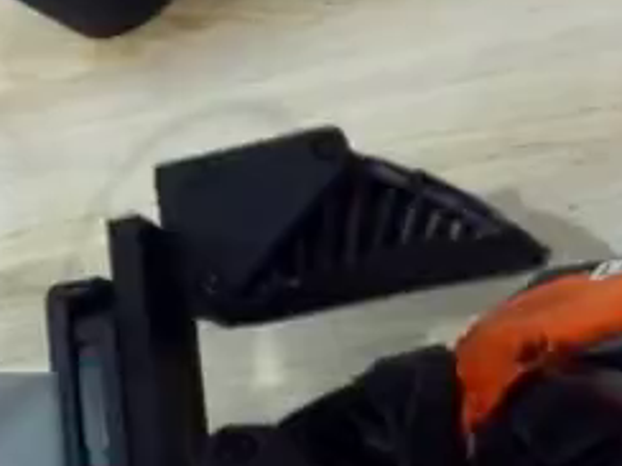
Operator: From the camera, how far is point [90, 255], in inches?
Robot: 17.6 inches
Operator: What's the distance to point [44, 64] from the camera position, in inches?
Robot: 19.3 inches
Operator: Along the viewing direction, how far away is point [432, 16], in inches?
Robot: 14.9 inches
Operator: Which one is closer up, point [457, 19] or point [263, 294]?
Robot: point [263, 294]
Operator: distance camera point [360, 248]
I need it in inches.
Robot: 9.8 inches
Operator: Between point [82, 306] and point [263, 294], what's the distance, in inches?
Robot: 1.8 inches
Operator: Tell me the distance from the viewpoint to point [82, 306]. I need it in inches.
Robot: 9.6 inches
Operator: What distance separates point [44, 64] from point [457, 19], in inches?
Robot: 8.7 inches
